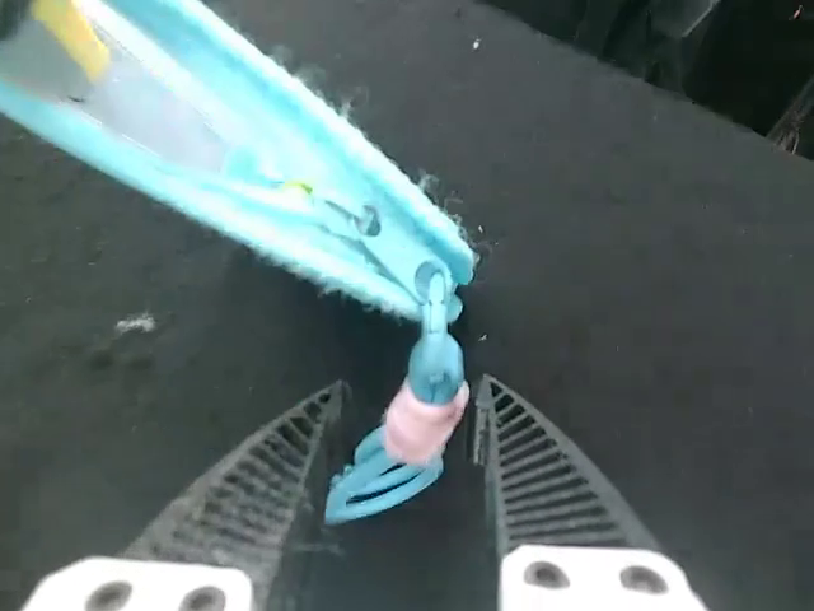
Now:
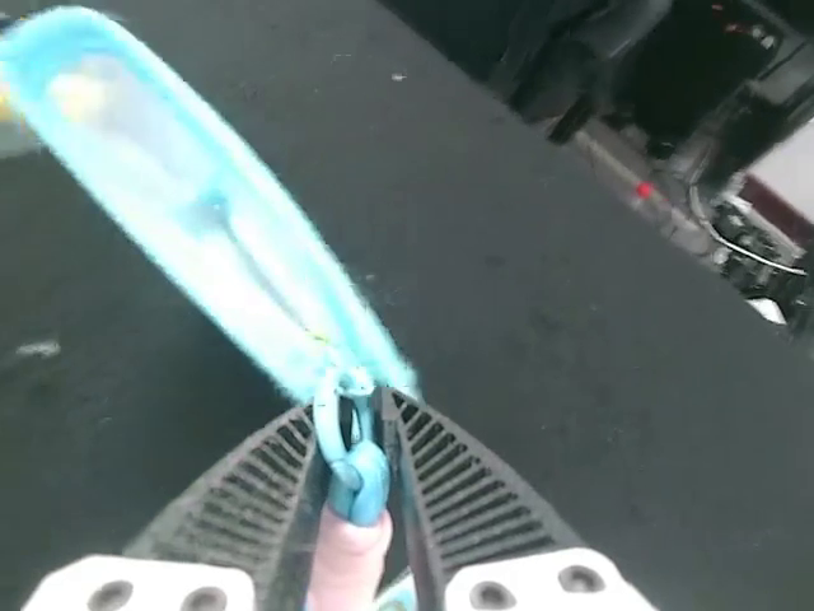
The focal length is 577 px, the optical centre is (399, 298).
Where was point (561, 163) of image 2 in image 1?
[682, 105]
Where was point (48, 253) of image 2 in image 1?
[140, 235]
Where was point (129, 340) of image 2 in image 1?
[228, 314]
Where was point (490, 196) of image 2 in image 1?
[608, 144]
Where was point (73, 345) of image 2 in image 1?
[169, 323]
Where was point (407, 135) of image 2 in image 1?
[504, 95]
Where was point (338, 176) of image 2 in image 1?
[435, 139]
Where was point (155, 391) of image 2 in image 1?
[261, 366]
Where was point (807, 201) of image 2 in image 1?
out of view
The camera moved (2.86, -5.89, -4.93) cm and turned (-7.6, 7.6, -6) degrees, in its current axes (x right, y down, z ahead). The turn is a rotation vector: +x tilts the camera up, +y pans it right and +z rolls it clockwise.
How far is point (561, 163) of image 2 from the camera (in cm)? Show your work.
Same point in image 1: (682, 105)
Lens distortion: small
Without the rotation = (682, 105) rotated by (7.6, -7.6, 6) degrees = (626, 57)
Shift in y = 57 - 163 = -106 px
Pixels from centre = 57 - 298 = -241 px
Depth = (focal length * move down - pixels from centre * move ahead) / shift = (577 * (-5.89) - (-241) * (-4.93)) / (-106) = (-3398.53 - 1188.13) / (-106) = -4586.66 / (-106) = 43.3 cm
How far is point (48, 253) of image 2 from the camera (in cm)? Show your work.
Same point in image 1: (140, 235)
Lens distortion: small
Without the rotation = (140, 235) rotated by (7.6, -7.6, 6) degrees = (46, 114)
Shift in y = 114 - 253 = -139 px
Pixels from centre = 114 - 298 = -184 px
Depth = (focal length * move down - pixels from centre * move ahead) / shift = (577 * (-5.89) - (-184) * (-4.93)) / (-139) = (-3398.53 - 907.12) / (-139) = -4305.65 / (-139) = 31.0 cm
